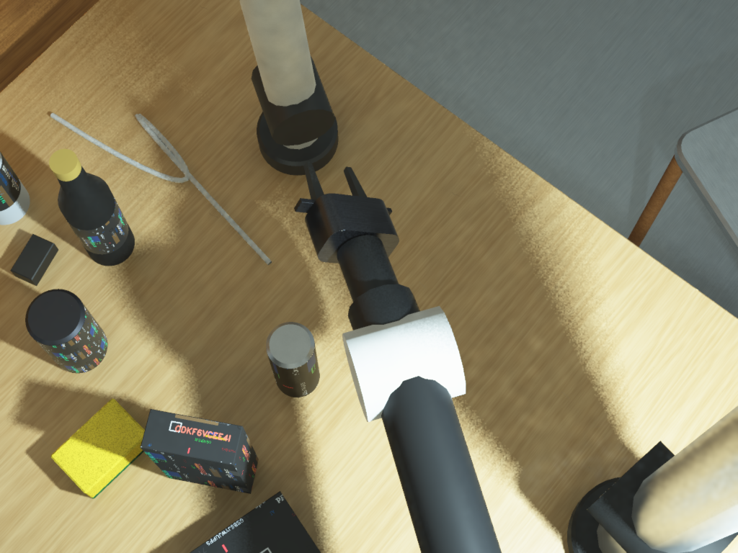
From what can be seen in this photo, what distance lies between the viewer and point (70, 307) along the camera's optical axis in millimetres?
1256

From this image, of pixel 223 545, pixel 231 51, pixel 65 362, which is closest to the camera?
pixel 223 545

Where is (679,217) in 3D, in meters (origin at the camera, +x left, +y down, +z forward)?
(-0.655, -0.125, 2.397)

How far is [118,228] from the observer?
1.34 meters

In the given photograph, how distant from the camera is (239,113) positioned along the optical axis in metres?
1.48

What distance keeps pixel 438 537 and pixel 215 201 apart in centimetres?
61.1

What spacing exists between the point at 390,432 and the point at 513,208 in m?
0.49

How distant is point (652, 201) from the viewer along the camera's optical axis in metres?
2.14

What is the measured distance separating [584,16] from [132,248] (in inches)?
59.34

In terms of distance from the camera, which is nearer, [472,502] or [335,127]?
[472,502]

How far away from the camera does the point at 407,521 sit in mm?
1294

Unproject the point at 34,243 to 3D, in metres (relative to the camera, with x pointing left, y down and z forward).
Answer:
(0.409, -0.040, 1.389)

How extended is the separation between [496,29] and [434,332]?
165.1 centimetres

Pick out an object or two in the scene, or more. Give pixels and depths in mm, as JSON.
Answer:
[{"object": "box", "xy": [200, 451], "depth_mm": 1148}, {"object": "sponge", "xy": [101, 448], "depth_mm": 1284}]

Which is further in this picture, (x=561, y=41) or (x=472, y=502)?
(x=561, y=41)

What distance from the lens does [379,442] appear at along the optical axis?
1.33 metres

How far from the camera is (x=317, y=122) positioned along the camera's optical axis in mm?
1345

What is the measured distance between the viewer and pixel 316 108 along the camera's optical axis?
1.32 meters
